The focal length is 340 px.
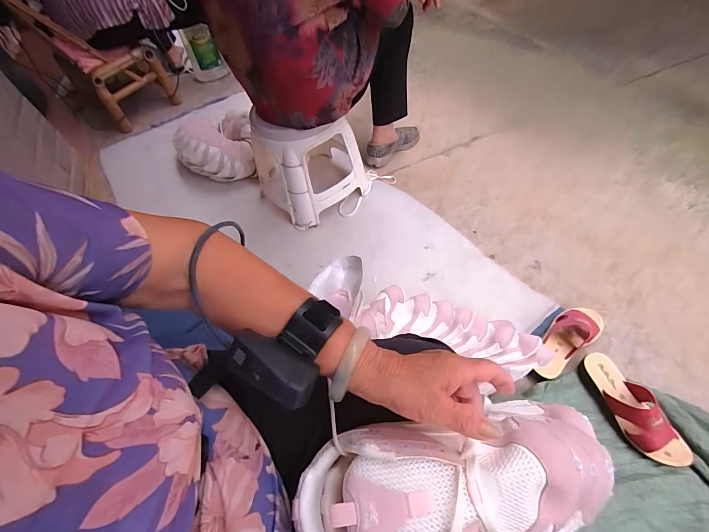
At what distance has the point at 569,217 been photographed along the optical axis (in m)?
0.999

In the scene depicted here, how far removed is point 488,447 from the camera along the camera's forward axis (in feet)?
1.024

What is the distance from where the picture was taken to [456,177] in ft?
3.758

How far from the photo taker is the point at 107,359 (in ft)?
0.658

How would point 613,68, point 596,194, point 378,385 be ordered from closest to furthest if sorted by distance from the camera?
point 378,385 → point 596,194 → point 613,68

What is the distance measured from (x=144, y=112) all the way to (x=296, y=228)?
0.952 m

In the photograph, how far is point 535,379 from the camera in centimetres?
73.3

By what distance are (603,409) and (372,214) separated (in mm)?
741

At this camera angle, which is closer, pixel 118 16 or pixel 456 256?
pixel 456 256

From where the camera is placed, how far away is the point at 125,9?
1.200 m

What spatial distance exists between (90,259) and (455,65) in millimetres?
1672

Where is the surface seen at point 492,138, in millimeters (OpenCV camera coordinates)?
(503, -466, 1249)

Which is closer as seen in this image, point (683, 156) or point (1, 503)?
point (1, 503)

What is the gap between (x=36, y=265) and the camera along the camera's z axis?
0.188m

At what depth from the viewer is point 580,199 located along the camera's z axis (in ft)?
3.415

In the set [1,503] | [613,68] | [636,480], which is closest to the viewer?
[1,503]

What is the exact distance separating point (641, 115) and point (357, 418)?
1.587 meters

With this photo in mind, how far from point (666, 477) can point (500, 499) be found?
2.027 feet

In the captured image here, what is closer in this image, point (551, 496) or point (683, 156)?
point (551, 496)

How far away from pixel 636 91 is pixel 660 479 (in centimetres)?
145.6

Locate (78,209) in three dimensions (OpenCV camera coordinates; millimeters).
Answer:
(-178, -37, 222)

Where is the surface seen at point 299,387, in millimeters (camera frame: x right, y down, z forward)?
(-38, 84, 239)

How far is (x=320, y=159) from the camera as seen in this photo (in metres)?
1.251
